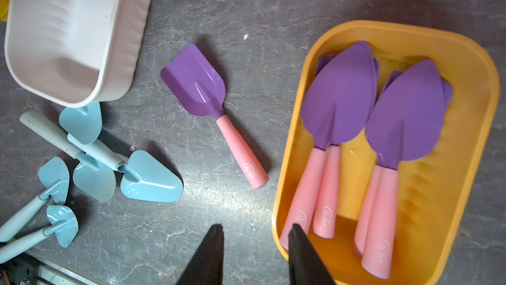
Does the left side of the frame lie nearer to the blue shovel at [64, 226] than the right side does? yes
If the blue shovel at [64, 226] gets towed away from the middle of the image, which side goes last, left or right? right
